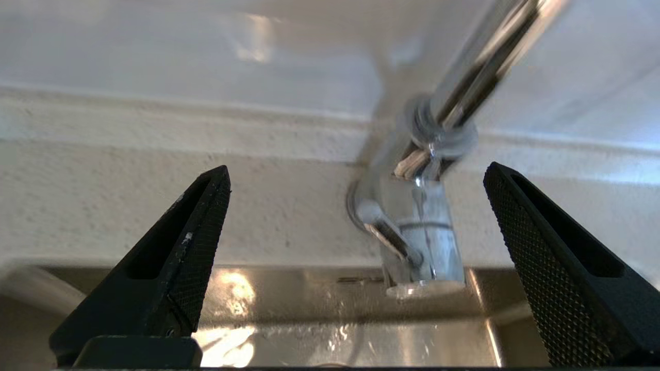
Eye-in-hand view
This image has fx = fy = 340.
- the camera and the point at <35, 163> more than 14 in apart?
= no
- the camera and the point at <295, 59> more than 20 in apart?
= no
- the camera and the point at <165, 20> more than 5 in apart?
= yes
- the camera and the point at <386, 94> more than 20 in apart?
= no
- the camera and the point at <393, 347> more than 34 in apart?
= no
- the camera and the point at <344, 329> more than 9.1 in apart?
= yes
